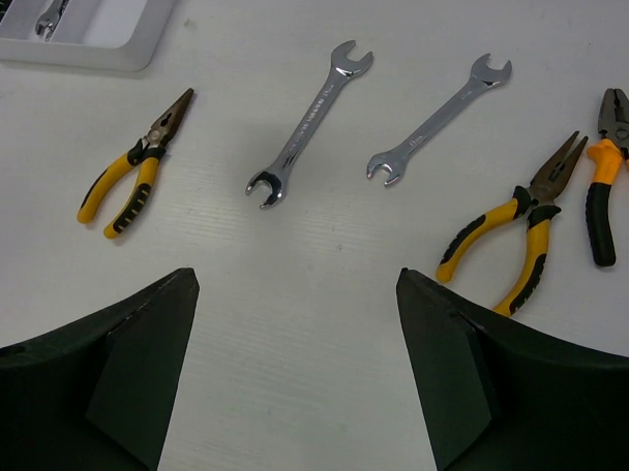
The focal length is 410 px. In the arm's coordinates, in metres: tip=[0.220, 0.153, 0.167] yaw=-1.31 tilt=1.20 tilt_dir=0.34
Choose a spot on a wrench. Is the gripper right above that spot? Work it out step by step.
Wrench: pixel (485, 79)
Going straight down, the gripper lands at: (343, 322)
Error right in the image ~ 0.128 m
Error up in the image ~ 0.198 m
Image right, in the arm's axes = (cos(yaw), sin(yaw)) = (cos(-1.31), sin(-1.31)) = (0.258, -0.966)
Image up, in the arm's axes = (-sin(yaw), cos(yaw)) = (0.966, 0.258)
Move = error right * image right + error up * image up = 0.128 * (0.258, -0.966) + 0.198 * (0.966, 0.258) = (0.224, -0.073) m
Goal = tip + move = (0.220, 0.153) + (0.224, -0.073) = (0.444, 0.080) m
Distance to move = sqrt(0.224**2 + (-0.073)**2) = 0.236 m
Lined up (within 0.02 m)? 0.236 >= 0.02, so no
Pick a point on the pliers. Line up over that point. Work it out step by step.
Pliers: pixel (549, 182)
Going straight down, the gripper lands at: (343, 322)
Error right in the image ~ 0.156 m
Error up in the image ~ 0.096 m
Image right, in the arm's axes = (cos(yaw), sin(yaw)) = (cos(-1.31), sin(-1.31)) = (0.258, -0.966)
Image up, in the arm's axes = (-sin(yaw), cos(yaw)) = (0.966, 0.258)
Move = error right * image right + error up * image up = 0.156 * (0.258, -0.966) + 0.096 * (0.966, 0.258) = (0.133, -0.126) m
Goal = tip + move = (0.220, 0.153) + (0.133, -0.126) = (0.353, 0.027) m
Distance to move = sqrt(0.133**2 + (-0.126)**2) = 0.183 m
Lined up already (within 0.02 m)? 0.183 >= 0.02, so no
